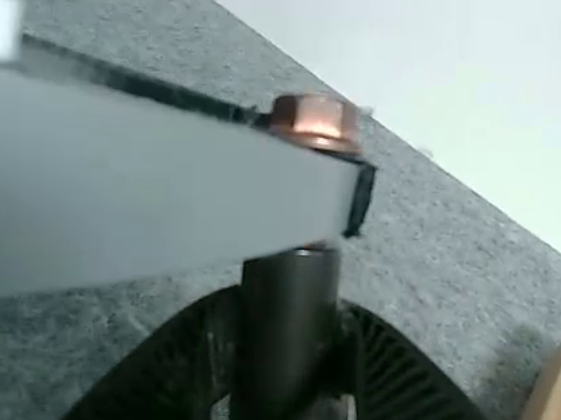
**Question:** Is the surface at (137, 169) less than 150 millimeters out from the lens? Return JSON.
**Answer:** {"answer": true}

**Question:** Work out which of the surface at (148, 227) and the black sleeve seen at (288, 327) is closer to the camera. Return JSON.
**Answer:** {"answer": "surface at (148, 227)"}

**Question:** For this image, determine the depth of the surface at (283, 282). Use millimetres. A rough figure will do. Return JSON.
**Answer:** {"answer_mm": 106}

**Question:** Work out how far the surface at (4, 386) is from the camera's viewpoint. Use millimetres. A rough figure will do. Return JSON.
**Answer:** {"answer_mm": 218}

**Question:** Based on this photo, what's the distance between the black sleeve seen at (288, 327) and the surface at (137, 169) (millimetres)? A rough figure will do. Return JSON.
**Answer:** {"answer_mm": 47}

**Question:** Between the surface at (518, 2) and the surface at (60, 226), what's closest to the camera? Return JSON.
**Answer:** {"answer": "surface at (60, 226)"}

